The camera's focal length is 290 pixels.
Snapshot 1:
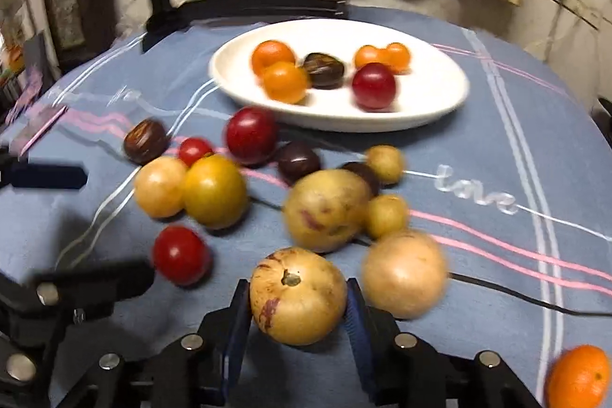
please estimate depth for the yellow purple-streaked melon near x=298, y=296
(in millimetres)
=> 101 millimetres
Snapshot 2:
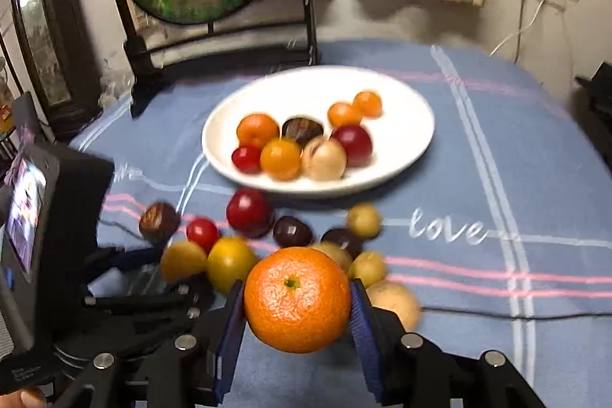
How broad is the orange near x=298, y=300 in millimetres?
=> 40 millimetres
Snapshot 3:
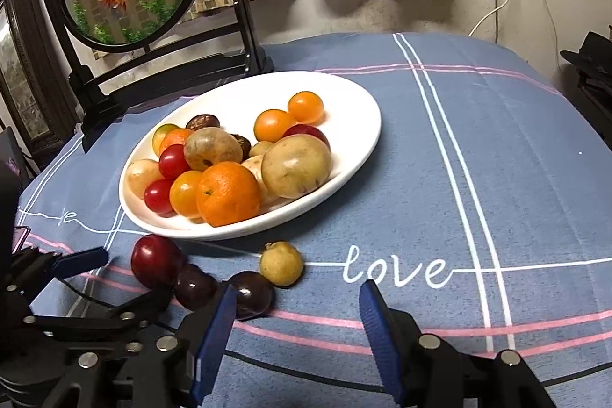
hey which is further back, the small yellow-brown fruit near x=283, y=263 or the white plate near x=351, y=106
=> the white plate
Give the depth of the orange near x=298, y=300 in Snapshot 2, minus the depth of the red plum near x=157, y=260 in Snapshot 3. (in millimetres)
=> -77 millimetres
